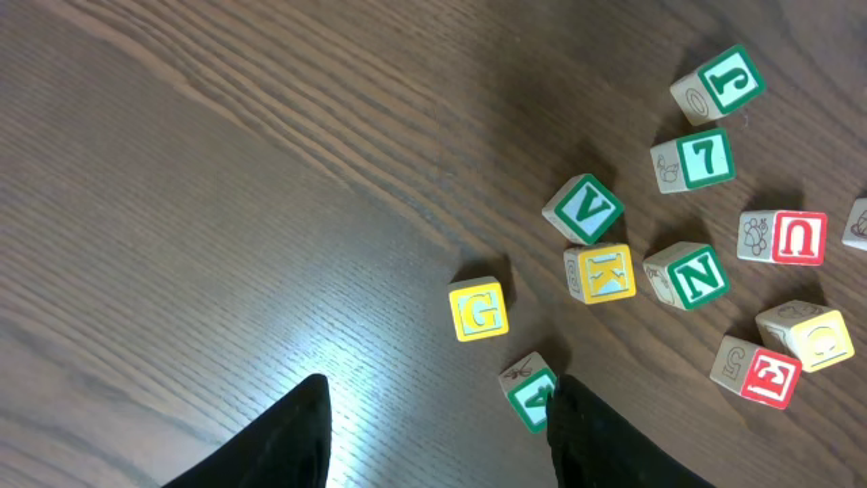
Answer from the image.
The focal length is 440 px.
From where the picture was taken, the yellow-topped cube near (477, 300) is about ten inches away.
